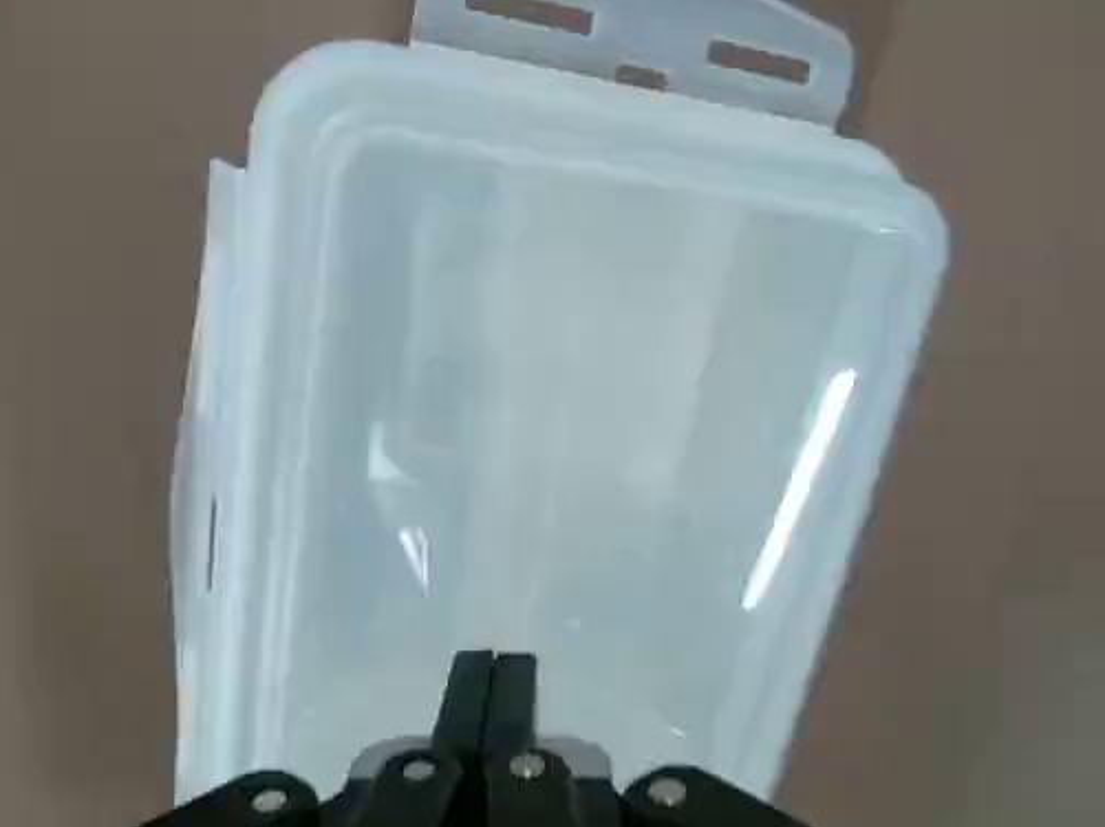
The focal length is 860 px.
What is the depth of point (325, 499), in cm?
27.4
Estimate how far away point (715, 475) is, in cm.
30.3
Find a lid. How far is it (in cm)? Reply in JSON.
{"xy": [556, 340], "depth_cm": 29.8}
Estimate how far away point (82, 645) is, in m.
0.36
